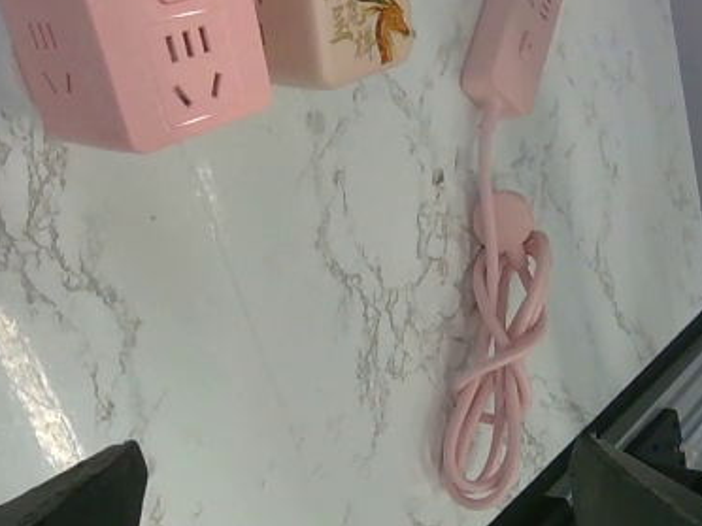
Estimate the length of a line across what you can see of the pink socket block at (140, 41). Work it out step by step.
Actual span: about 8.0 cm
Edge pixels: (20, 65), (255, 19)
Apparent span = sqrt((255 - 20)^2 + (65 - 19)^2) = 239 px
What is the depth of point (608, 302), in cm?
59.4
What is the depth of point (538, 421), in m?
0.54
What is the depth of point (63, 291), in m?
0.30
